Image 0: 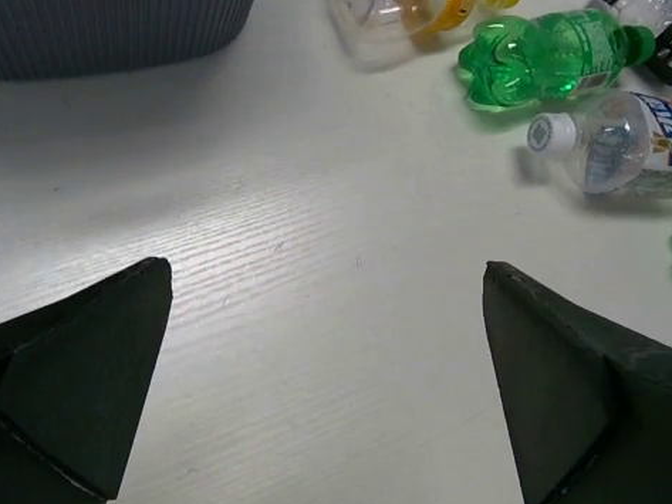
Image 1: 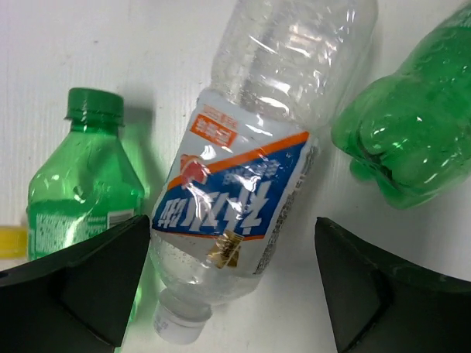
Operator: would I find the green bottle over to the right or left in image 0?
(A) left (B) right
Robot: B
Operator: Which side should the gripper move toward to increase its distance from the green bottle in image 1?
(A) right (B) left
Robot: B
